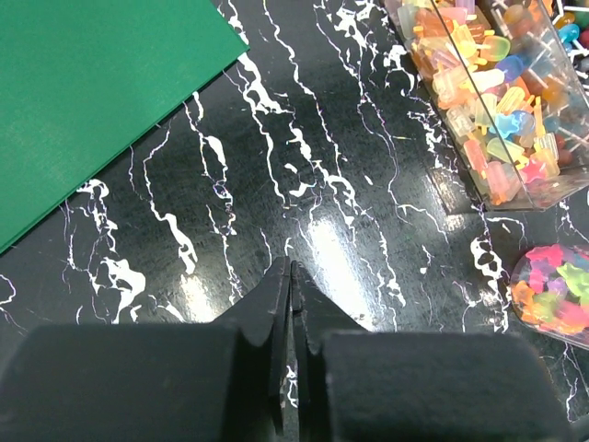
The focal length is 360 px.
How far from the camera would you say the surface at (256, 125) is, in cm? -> 30.5
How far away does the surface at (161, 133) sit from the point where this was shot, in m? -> 0.296
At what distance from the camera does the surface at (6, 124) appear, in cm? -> 27.0
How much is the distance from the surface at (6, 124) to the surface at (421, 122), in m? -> 0.339
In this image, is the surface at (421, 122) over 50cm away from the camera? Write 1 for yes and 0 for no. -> 0
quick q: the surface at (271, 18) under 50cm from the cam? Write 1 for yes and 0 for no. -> 1
